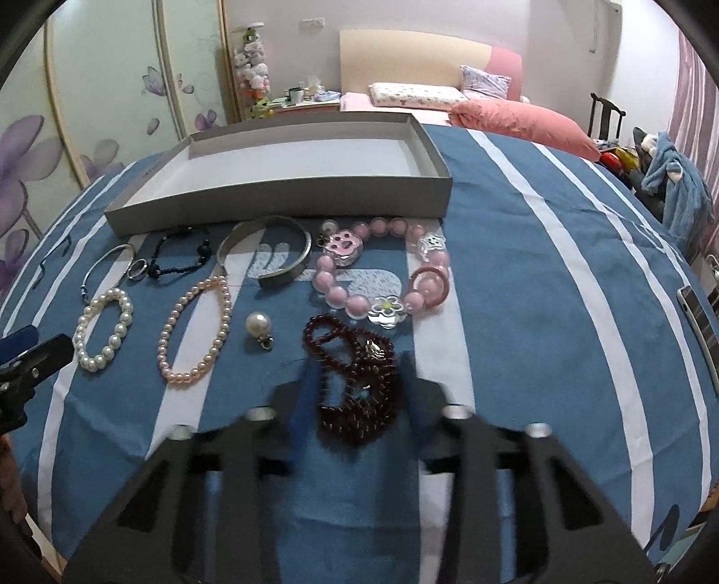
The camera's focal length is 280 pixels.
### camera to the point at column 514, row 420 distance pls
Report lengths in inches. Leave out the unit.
4.2

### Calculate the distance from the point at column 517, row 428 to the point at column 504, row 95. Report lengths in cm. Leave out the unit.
243.1

